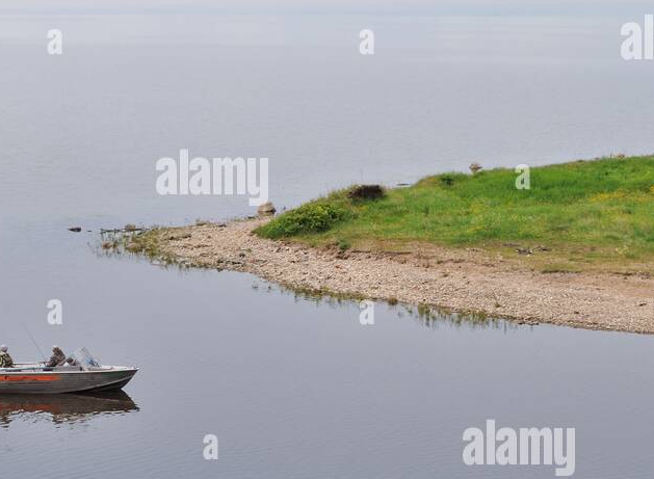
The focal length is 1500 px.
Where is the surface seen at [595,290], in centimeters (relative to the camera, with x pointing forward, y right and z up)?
(6140, 1079, -205)

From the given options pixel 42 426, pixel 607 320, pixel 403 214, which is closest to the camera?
pixel 42 426

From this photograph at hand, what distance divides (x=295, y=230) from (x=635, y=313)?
19.7 metres

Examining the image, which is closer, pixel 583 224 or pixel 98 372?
pixel 98 372

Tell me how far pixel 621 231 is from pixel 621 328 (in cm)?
1034

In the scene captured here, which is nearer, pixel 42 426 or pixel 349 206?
pixel 42 426

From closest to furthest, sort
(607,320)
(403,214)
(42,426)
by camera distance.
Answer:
(42,426) < (607,320) < (403,214)

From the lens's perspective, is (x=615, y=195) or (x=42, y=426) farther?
(x=615, y=195)

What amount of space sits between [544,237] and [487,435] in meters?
21.7

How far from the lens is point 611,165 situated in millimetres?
81184

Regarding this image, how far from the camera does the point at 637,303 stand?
59660 millimetres

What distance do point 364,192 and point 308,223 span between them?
420cm

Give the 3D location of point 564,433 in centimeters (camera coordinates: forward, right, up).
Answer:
(4767, 741, -610)

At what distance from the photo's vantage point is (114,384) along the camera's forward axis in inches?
2041

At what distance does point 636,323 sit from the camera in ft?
191

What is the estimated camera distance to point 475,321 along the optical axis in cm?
6013

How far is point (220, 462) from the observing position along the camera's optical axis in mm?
44727

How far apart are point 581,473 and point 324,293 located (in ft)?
73.5

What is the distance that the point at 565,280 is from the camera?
62.8m

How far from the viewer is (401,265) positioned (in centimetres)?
6627

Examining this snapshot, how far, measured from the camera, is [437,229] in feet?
230

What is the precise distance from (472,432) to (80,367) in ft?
45.2

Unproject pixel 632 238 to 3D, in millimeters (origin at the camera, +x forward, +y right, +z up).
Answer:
(66595, 13319, 50)
